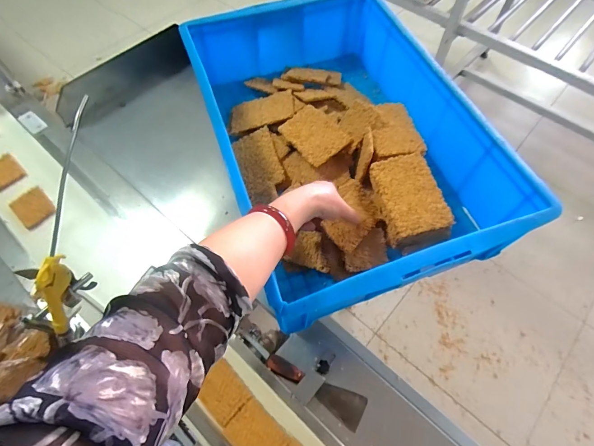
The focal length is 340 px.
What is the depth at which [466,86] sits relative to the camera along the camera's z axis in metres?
1.955

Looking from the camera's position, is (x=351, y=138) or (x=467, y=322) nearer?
(x=351, y=138)

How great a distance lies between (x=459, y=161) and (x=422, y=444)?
1.569ft

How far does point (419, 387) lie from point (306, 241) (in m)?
0.934

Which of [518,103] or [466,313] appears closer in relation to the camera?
[466,313]

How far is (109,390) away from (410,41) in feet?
2.382

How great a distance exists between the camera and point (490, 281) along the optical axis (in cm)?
140.8

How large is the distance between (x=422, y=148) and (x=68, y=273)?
0.614 m

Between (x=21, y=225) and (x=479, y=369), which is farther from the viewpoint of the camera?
(x=479, y=369)

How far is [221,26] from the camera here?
712 millimetres

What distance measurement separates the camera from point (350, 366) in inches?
23.66

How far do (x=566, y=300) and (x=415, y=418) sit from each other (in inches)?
47.44

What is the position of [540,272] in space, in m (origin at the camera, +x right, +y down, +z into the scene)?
(0.999, 0.205, 1.411)

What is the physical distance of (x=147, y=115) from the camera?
36.37 inches

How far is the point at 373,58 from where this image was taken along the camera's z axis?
0.793 meters

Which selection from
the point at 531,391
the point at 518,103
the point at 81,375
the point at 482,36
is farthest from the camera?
the point at 518,103

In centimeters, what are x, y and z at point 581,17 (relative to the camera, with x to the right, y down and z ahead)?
(124.7, -90.2, 150.6)

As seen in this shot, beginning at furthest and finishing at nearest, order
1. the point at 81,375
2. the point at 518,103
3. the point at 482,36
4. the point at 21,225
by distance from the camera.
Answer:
the point at 518,103 > the point at 482,36 > the point at 21,225 > the point at 81,375

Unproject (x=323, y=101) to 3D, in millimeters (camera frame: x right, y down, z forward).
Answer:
(57, -260, 733)

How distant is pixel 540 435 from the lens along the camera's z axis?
1.151 meters

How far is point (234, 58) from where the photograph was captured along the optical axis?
0.784m

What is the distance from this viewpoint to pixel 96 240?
2.505 ft

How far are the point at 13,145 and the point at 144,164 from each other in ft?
1.047
